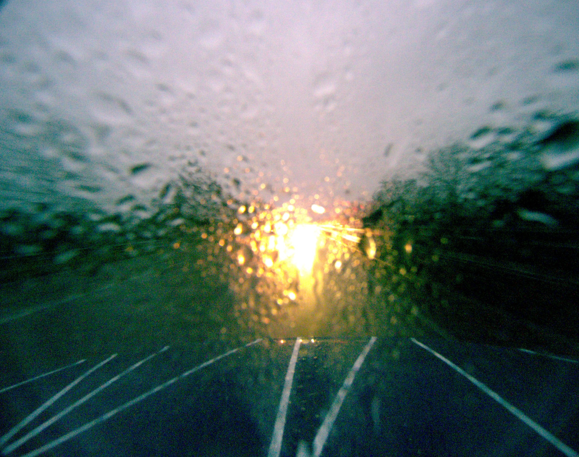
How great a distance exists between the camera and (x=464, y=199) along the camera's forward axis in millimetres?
27396

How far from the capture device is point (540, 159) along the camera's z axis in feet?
58.4

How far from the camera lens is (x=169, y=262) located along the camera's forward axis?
11.3 m

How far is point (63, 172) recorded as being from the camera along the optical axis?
13806 millimetres

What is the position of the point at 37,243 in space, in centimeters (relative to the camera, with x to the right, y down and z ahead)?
(-2897, 170, 2704)

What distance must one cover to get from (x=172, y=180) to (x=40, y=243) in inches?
619

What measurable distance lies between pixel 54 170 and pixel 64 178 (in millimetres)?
2268

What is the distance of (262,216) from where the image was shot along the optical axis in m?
64.1

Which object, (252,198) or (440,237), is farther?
(252,198)

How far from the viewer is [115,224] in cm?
4284

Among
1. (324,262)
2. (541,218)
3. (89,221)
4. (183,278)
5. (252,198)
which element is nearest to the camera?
(183,278)

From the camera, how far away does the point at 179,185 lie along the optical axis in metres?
34.2

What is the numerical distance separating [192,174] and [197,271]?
29.8 m

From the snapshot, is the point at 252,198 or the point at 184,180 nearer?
the point at 184,180

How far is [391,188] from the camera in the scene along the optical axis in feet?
144

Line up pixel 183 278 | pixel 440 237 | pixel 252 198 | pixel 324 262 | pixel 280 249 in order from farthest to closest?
pixel 252 198, pixel 280 249, pixel 324 262, pixel 183 278, pixel 440 237

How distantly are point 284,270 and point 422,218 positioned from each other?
37.2 m

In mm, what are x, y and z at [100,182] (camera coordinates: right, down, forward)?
(-11389, -2797, 13977)

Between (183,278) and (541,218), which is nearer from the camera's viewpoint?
(183,278)

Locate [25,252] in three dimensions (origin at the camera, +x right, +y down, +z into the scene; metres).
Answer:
(-24.57, 2.23, 21.96)

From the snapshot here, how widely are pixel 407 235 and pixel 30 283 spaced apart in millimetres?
13461

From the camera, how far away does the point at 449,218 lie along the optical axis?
92.9ft

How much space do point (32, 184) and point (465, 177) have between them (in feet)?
127
